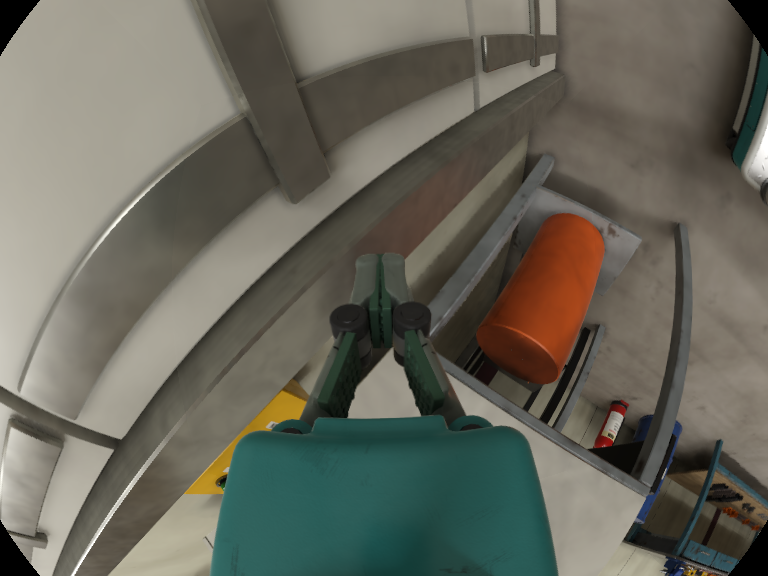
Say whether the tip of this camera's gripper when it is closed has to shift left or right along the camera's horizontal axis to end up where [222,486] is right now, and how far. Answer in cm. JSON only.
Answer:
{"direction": "left", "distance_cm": 24.1}

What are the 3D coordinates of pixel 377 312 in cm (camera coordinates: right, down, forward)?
(-0.3, 1.0, 10.6)

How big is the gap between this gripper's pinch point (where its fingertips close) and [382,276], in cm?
1.4

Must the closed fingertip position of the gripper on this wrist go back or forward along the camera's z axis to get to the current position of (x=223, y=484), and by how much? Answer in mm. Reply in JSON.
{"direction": "forward", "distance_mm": 142}

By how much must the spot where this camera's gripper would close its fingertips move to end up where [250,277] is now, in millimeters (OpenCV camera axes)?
(-107, -8, 64)

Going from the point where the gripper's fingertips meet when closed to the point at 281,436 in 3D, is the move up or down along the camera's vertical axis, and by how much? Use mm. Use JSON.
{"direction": "down", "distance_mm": 34}

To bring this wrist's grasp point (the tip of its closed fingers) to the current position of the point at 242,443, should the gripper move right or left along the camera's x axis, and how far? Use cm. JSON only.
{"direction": "left", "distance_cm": 3.1}

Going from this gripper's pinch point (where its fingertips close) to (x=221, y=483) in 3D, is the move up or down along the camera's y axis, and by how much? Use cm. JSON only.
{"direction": "down", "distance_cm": 29.6}

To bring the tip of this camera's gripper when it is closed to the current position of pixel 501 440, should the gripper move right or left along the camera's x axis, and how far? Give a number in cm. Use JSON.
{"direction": "right", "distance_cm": 2.7}

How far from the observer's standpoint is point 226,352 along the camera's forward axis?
18.6 cm

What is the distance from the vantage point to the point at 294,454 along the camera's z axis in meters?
0.047

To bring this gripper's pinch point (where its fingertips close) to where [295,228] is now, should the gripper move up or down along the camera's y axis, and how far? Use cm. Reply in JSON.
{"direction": "up", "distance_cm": 4.9}

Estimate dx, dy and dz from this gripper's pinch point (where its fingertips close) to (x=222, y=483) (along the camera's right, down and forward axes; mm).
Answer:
(-241, 294, 143)

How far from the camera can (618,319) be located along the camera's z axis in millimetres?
996

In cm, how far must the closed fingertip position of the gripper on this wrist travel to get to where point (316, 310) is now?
11.1

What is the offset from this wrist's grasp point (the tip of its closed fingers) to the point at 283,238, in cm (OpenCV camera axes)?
(-8.1, -4.0, 7.2)

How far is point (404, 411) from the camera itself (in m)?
0.433
